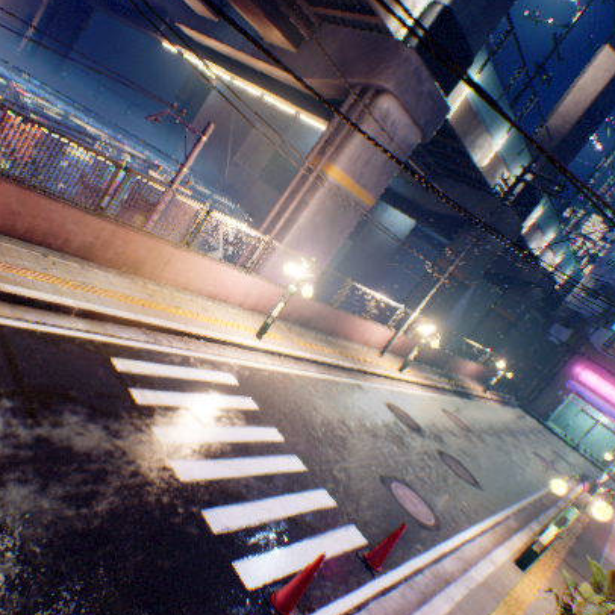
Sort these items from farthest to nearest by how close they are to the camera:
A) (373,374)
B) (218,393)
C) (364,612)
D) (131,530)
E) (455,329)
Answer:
(455,329), (373,374), (218,393), (364,612), (131,530)

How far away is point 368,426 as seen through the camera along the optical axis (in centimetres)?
1342

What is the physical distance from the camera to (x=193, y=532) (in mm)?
5844

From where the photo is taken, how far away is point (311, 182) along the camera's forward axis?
52.9ft

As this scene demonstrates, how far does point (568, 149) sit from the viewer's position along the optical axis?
2730 cm

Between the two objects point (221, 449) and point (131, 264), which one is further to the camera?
point (131, 264)

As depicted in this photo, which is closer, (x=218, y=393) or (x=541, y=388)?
(x=218, y=393)

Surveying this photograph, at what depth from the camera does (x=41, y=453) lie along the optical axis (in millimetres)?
5196

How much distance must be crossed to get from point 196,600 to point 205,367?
5174 millimetres

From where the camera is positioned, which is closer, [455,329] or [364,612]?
[364,612]

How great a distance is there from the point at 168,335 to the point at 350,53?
1153 cm

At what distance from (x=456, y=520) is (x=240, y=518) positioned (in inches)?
271

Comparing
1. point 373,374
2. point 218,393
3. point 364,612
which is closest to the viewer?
point 364,612

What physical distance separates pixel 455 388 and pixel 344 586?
21318 mm

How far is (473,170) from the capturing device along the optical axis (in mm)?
25137

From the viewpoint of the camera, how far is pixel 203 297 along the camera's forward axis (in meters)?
12.8

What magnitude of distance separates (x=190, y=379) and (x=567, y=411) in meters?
41.9

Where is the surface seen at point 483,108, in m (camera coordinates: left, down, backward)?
(-7.15, -8.37, -20.81)

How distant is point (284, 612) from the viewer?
5.74 m

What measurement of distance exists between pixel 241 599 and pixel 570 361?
40873 millimetres

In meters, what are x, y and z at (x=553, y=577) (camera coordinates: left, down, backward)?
(-5.26, 5.88, -12.06)

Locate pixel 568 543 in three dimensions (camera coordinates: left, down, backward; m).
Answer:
(-7.10, 6.49, -15.29)

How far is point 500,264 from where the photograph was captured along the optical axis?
130 feet
